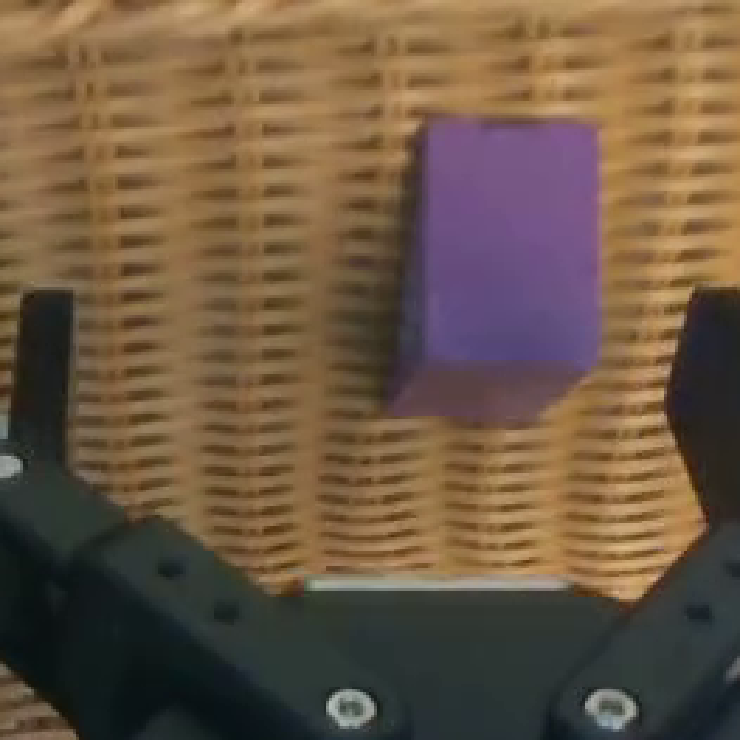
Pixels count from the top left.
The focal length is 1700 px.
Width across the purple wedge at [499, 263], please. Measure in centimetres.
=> roughly 3.2 centimetres
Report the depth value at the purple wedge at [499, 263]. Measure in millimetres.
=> Depth: 287 millimetres.
